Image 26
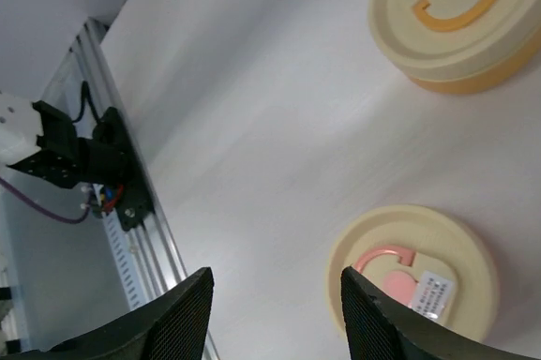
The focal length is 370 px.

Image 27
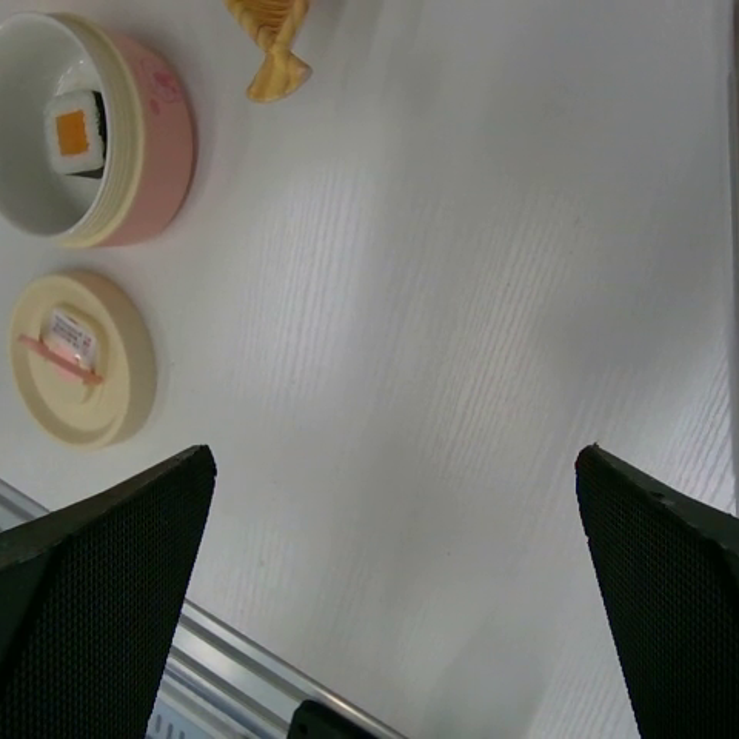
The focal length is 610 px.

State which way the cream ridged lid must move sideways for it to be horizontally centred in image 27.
right
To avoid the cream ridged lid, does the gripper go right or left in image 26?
left
